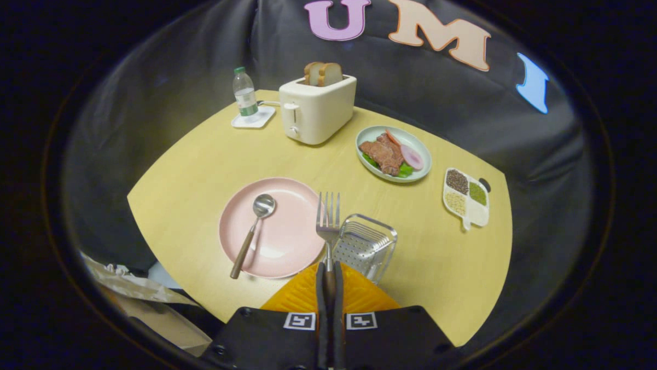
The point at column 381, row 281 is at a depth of 10.1 inches.
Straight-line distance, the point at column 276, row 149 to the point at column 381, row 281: 16.4 inches.
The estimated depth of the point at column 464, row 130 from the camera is 19.6 inches.
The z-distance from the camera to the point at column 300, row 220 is 12.6 inches.
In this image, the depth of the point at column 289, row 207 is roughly 13.3 inches.
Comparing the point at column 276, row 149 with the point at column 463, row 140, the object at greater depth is the point at column 463, row 140.
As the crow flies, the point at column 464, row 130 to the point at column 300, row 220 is 26.2 inches.
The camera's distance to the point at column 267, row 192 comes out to 13.9 inches.
